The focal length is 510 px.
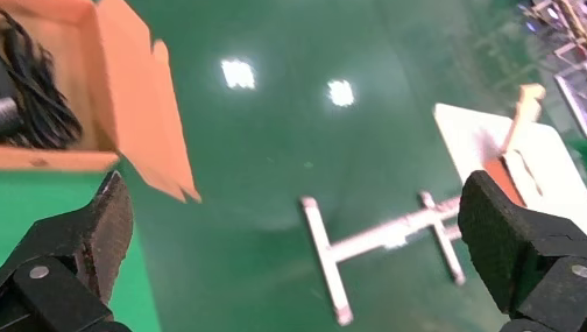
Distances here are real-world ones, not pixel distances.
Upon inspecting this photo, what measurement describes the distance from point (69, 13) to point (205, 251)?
38.9 cm

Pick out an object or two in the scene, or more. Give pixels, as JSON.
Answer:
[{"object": "white table", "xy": [557, 164]}]

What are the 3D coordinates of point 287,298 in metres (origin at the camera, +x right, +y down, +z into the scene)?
(-0.012, 0.210, 0.811)

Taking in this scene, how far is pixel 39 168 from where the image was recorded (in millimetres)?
577

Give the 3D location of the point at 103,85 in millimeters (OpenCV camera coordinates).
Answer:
(-258, -109, 668)

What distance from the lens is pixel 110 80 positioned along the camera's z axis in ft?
2.187

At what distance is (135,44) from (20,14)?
170 millimetres

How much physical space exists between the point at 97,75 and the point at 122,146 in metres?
0.113

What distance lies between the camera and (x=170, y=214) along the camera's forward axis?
71.4 centimetres

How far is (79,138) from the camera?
0.634m

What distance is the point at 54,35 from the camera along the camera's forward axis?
674mm

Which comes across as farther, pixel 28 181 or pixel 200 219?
pixel 200 219

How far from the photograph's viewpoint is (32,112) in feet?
1.945

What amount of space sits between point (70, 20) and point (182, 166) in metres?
0.263

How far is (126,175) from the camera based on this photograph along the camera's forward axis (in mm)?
677

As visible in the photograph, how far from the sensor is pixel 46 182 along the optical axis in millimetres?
580
